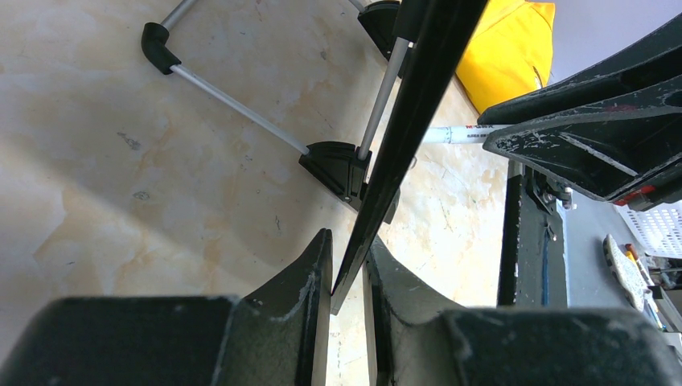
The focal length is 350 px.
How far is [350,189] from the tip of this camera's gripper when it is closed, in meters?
0.07

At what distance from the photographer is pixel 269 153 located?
0.661ft

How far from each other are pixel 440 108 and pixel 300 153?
20.2 cm

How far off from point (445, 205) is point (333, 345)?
17.0 centimetres

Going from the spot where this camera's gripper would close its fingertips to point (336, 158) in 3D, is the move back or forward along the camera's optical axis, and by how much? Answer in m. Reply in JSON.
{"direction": "forward", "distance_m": 0.061}

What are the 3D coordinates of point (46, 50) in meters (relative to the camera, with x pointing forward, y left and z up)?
(0.142, 0.124, 0.059)

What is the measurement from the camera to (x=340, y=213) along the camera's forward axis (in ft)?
0.74

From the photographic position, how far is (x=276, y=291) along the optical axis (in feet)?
0.27

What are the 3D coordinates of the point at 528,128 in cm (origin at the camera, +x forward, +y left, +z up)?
(17.5, -9.2, 3.3)

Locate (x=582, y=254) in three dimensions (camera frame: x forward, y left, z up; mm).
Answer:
(520, -357, -93)

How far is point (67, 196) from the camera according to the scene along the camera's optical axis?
0.438 ft

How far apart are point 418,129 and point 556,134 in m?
0.15

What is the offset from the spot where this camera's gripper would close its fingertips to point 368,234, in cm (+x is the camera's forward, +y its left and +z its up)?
(-6.1, -0.6, 0.9)

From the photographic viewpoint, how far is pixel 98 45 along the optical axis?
6.14 inches

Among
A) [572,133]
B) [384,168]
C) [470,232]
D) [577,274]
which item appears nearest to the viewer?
[384,168]

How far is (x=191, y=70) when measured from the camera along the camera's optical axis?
0.601 feet

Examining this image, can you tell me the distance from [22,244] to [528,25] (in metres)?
0.60

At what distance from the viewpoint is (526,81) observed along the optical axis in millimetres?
442

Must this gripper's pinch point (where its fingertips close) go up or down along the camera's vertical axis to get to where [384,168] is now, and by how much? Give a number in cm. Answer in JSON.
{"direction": "up", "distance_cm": 2.4}

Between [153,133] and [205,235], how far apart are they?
0.176ft

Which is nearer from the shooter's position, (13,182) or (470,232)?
(13,182)

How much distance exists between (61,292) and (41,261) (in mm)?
13

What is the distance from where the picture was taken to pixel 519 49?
0.47 metres

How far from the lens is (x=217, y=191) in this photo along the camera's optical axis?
6.88 inches

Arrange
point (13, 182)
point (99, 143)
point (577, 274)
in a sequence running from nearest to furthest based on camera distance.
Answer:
point (13, 182) → point (99, 143) → point (577, 274)

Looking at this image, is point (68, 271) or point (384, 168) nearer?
point (384, 168)

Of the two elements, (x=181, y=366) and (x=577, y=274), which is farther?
(x=577, y=274)
